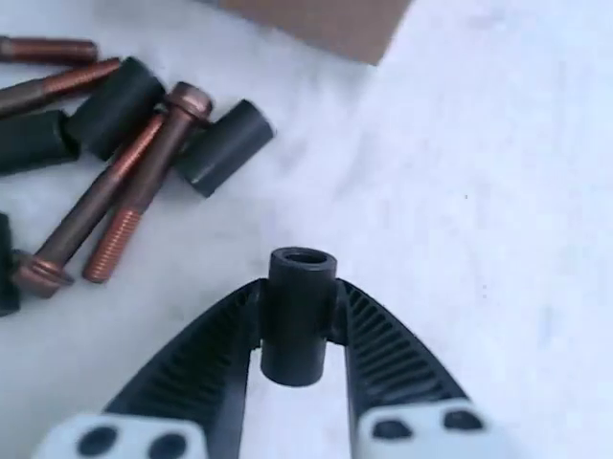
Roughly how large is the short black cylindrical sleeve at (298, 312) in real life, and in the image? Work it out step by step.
Real span ≈ 4.0 cm
Endpoints: (286, 386), (309, 248)
Span in pixels = √((309 - 286)² + (386 - 248)²) = 140 px
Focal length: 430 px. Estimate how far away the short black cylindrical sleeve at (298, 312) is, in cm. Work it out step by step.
Distance from the camera = focal length × real span / span in pixels = 430 × 4.0 / 140 = 12.3 cm
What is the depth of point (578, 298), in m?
0.167
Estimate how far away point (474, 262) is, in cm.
16.7
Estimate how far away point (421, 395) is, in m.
0.083
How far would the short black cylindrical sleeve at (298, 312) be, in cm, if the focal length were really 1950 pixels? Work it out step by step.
Distance from the camera = focal length × real span / span in pixels = 1950 × 4.0 / 140 = 55.7 cm
